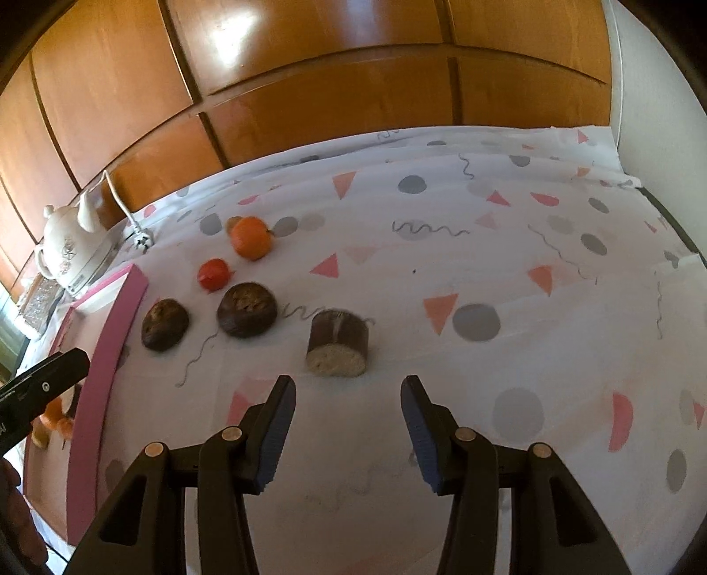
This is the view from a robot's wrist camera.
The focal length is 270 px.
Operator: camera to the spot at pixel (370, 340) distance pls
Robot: Approximately 16.0cm.
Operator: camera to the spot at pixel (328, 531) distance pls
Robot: Approximately 9.4cm.
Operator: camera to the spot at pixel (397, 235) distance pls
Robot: Approximately 21.8cm.
